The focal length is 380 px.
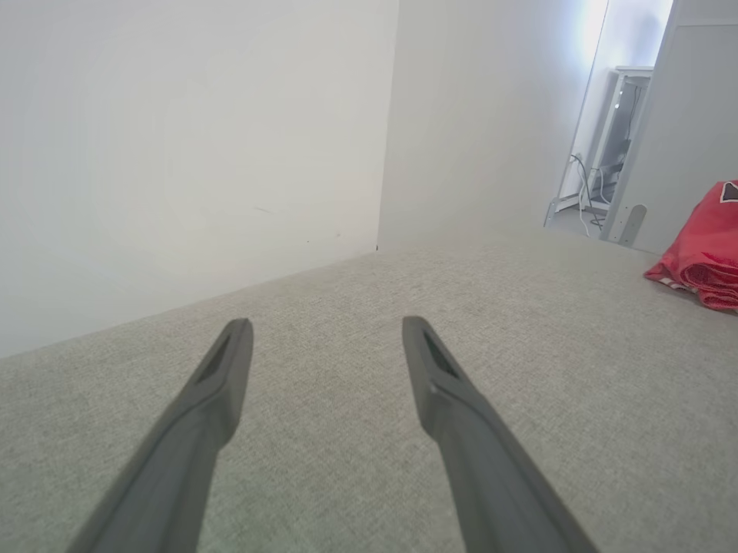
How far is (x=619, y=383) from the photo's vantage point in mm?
233

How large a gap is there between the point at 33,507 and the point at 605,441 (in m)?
0.247

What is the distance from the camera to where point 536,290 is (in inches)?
13.41

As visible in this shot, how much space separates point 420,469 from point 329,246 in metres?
0.508

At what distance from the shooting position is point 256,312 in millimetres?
280

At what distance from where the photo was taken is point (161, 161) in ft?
1.329

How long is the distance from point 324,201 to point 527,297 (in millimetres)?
369

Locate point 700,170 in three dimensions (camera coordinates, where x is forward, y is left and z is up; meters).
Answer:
(1.117, -0.938, 0.301)

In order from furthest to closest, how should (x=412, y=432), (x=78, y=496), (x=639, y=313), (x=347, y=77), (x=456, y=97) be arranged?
(x=456, y=97) > (x=347, y=77) > (x=639, y=313) > (x=412, y=432) > (x=78, y=496)

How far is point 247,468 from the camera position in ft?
0.509

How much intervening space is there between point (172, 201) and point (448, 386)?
1.457ft

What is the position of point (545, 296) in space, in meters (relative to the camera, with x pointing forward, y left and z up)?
(0.330, -0.146, -0.016)

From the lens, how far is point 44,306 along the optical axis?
1.207 ft

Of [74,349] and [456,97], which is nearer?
[74,349]

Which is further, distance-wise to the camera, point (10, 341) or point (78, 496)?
point (10, 341)

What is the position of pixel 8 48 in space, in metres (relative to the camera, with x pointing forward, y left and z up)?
(0.276, 0.307, 0.196)

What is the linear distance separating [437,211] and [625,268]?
503mm

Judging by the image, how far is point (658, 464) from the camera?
0.183m

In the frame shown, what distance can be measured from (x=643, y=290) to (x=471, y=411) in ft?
1.236

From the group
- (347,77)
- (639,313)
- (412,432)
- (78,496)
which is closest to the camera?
(78,496)

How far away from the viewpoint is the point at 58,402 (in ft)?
0.595

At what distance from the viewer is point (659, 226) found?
124.0cm

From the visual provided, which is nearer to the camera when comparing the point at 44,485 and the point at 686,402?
the point at 44,485
